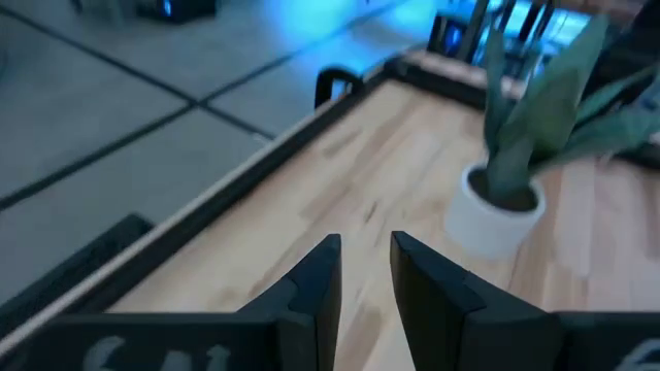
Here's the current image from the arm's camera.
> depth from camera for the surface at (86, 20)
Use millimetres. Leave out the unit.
3048
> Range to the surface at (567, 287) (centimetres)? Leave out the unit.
37.6
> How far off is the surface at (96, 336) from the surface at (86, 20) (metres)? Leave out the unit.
4.078
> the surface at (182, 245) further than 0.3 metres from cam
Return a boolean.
true
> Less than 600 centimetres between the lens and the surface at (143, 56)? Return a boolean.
true
